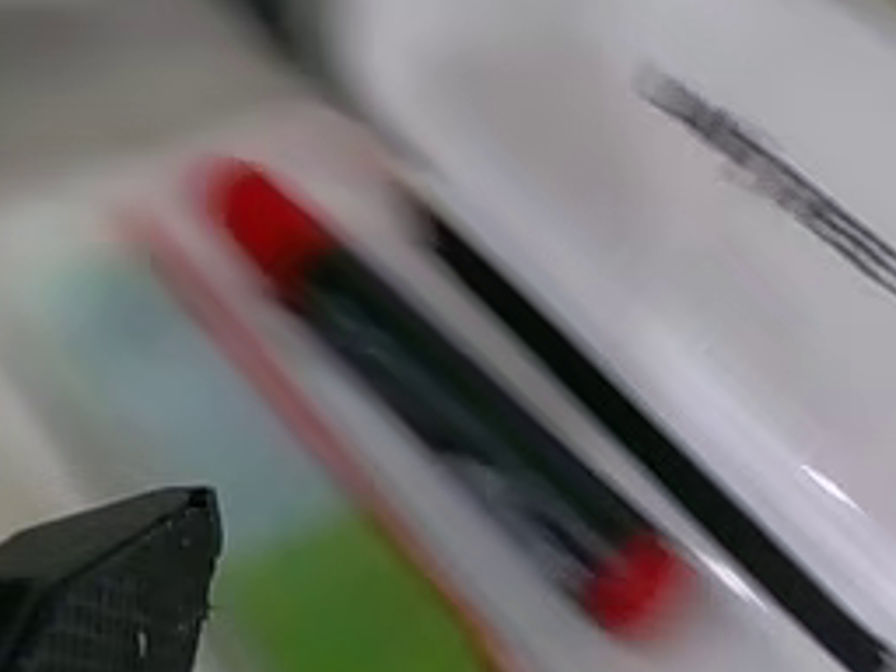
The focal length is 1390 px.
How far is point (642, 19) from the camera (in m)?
0.227
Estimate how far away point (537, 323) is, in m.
0.254
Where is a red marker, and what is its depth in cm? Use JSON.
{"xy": [593, 547], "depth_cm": 22.6}
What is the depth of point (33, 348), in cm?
24.9
